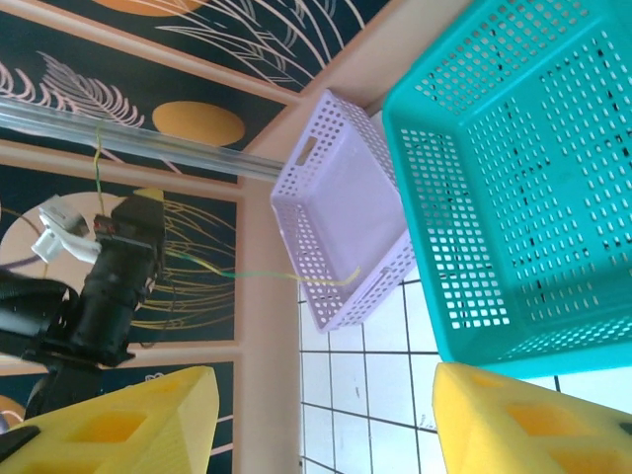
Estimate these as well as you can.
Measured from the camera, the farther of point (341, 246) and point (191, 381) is point (341, 246).
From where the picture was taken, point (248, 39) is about 21.7 inches away.
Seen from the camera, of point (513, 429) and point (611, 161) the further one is point (611, 161).
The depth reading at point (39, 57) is 22.5 inches.
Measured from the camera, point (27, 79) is 24.3 inches away.
